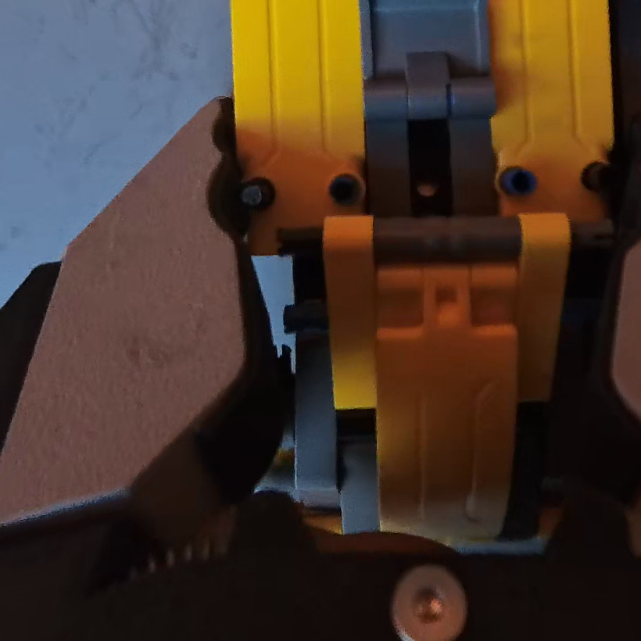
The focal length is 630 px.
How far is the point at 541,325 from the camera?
0.348ft

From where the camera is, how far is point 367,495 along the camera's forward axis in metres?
0.131

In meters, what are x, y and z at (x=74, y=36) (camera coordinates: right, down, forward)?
(-0.057, -0.069, 0.149)

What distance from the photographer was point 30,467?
7.5 centimetres

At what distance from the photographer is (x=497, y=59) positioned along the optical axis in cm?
10.7

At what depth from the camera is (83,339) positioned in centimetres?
8.6

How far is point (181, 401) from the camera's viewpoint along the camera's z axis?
0.078 m

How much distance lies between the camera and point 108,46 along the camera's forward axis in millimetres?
148

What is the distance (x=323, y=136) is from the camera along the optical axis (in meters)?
0.114

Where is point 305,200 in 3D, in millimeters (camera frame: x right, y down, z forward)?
(-2, -24, 117)

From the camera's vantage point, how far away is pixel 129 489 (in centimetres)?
7.2
